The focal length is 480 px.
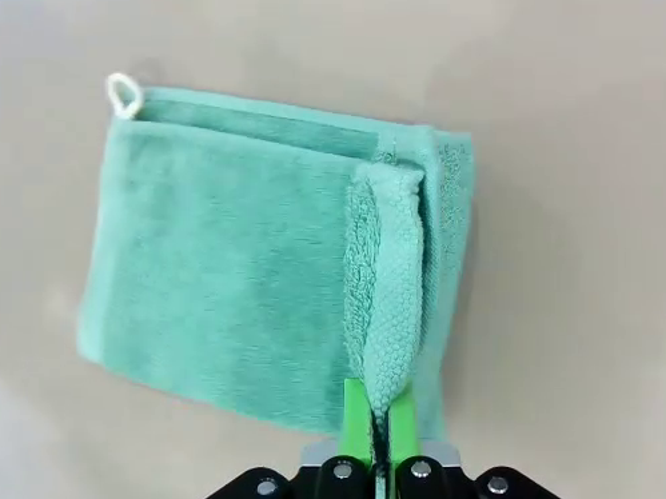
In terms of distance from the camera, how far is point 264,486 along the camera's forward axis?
10.1cm

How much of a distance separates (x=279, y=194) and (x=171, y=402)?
6.28 inches

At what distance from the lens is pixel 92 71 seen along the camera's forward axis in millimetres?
282

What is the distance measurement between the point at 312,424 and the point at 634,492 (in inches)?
8.88

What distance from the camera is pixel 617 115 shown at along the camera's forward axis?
22.8 centimetres

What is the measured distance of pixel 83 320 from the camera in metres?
0.309

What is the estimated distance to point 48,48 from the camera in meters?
0.286

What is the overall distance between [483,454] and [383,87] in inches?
8.81

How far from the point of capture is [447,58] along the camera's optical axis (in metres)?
0.242

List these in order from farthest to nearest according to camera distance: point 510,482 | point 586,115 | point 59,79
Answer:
point 59,79 → point 586,115 → point 510,482

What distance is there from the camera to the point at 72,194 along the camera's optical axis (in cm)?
29.6

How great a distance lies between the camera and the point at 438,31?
0.241 m

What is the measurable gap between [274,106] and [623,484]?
1.071ft

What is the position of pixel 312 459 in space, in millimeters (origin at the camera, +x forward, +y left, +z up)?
(116, 6, -54)

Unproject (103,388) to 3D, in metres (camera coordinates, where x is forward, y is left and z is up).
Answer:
(0.315, 0.169, -0.098)

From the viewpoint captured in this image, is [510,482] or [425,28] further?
[425,28]

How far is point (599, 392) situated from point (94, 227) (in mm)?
338

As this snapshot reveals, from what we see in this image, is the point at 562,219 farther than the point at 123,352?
No

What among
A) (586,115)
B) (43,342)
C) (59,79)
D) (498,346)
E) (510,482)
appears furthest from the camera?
(43,342)

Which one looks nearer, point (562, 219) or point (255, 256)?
point (562, 219)

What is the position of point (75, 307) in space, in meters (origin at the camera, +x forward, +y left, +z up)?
(0.309, 0.184, -0.038)

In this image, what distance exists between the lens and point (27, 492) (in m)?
0.360

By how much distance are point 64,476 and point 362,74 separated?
0.392m
